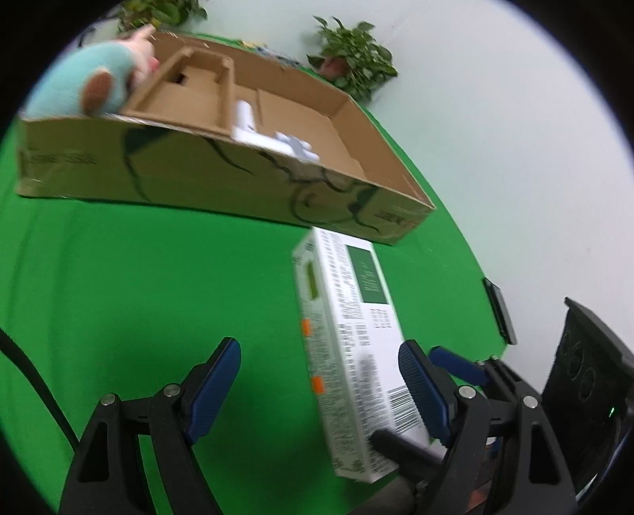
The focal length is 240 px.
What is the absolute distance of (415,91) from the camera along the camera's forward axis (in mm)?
700

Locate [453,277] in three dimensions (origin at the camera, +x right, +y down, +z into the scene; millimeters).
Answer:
(243, 8, 395)

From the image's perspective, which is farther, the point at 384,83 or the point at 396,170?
the point at 384,83

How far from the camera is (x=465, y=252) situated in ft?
1.763

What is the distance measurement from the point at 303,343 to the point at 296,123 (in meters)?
0.347

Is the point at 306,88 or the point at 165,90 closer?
the point at 165,90

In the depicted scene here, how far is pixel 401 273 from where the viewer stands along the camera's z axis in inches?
11.44

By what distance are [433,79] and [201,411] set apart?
107.2 cm

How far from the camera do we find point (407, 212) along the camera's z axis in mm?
250

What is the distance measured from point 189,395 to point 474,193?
0.770 m

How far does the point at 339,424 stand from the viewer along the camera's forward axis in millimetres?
130

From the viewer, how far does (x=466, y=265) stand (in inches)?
19.23

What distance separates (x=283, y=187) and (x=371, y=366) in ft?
0.468

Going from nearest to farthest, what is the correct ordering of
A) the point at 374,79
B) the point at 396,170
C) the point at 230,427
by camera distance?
the point at 230,427
the point at 396,170
the point at 374,79

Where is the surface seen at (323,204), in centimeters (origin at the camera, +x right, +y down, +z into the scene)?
(0.4, -5.9, 20.6)

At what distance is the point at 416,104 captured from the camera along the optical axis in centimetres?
70.8

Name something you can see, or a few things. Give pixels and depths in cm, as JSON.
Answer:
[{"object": "carton", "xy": [349, 337], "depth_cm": 14.5}, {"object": "box", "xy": [198, 174], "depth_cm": 14.3}]

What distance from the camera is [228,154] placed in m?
0.137
